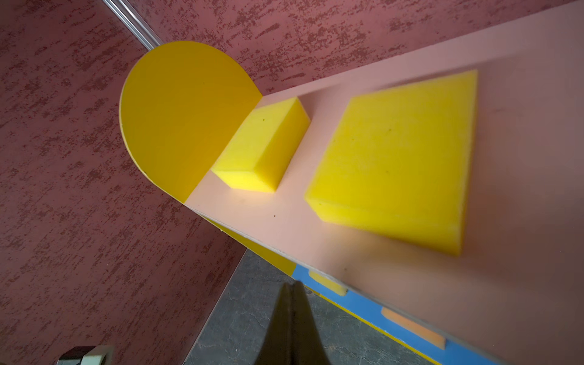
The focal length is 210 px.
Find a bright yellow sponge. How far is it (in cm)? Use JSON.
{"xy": [388, 185], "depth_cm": 9.6}
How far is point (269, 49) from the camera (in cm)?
38.8
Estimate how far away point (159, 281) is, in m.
0.606
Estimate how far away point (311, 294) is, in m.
0.525
